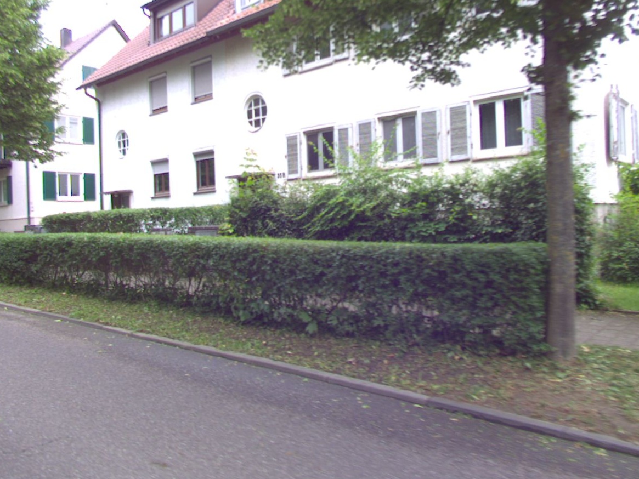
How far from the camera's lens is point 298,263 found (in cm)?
624

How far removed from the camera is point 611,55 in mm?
4578

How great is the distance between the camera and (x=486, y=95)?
11.3 metres

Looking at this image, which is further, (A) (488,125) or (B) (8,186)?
(B) (8,186)

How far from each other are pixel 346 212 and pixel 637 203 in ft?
16.9

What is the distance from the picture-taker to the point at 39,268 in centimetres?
1050

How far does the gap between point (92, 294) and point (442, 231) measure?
613 cm

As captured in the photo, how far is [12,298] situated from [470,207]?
8.36 m

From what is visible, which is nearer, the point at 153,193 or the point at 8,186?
the point at 153,193

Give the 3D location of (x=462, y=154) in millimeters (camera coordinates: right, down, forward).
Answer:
(3022, -1747, 11623)

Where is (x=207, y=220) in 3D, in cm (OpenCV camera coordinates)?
(-314, -52, 1518)

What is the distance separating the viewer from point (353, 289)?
6.54 metres

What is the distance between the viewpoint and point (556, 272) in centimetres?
463

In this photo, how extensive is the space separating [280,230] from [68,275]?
4.09m

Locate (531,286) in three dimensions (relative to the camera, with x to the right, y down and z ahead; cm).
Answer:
(178, 39, 469)

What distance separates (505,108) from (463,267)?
23.9 feet

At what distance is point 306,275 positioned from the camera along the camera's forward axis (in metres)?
6.17

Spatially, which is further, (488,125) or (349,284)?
(488,125)

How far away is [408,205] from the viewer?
914cm

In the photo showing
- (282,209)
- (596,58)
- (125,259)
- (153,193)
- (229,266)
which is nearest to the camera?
(596,58)

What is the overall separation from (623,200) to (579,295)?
5.97 metres

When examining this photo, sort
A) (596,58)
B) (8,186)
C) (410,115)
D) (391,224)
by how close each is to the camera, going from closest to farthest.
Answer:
1. (596,58)
2. (391,224)
3. (410,115)
4. (8,186)

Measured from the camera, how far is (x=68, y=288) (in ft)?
33.2
